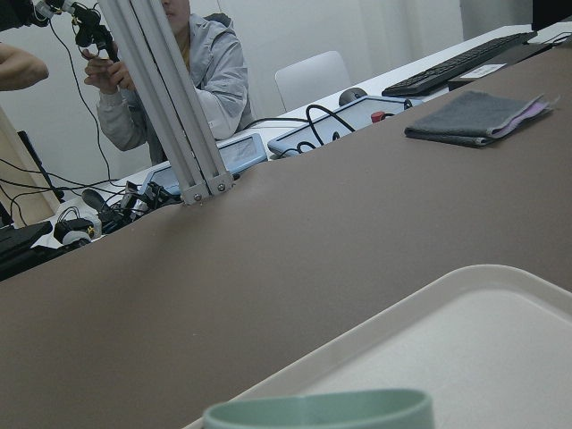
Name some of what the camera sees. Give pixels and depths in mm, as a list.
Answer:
- tray (465, 358): 226 mm

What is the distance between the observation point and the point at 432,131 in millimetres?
499

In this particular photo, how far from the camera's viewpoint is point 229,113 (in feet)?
4.015

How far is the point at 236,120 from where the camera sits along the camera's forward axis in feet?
4.066

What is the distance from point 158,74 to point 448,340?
0.408 meters

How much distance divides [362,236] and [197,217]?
0.227 metres

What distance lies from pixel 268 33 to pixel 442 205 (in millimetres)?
2283

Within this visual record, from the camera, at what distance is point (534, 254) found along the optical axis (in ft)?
0.928

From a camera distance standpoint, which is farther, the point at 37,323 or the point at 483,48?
the point at 483,48

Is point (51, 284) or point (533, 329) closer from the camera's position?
point (533, 329)

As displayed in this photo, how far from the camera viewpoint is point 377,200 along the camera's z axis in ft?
1.351

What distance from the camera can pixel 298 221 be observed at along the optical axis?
42.3 cm

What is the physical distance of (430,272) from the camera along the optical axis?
0.979 ft

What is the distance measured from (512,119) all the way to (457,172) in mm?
115

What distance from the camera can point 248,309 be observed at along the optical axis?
0.323 meters

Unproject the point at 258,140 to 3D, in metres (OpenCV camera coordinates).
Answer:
(-0.066, -0.181, 0.989)

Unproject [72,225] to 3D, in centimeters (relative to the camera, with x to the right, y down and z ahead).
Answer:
(-35.1, 1.4, 68.2)

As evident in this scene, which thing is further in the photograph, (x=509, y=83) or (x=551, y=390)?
(x=509, y=83)
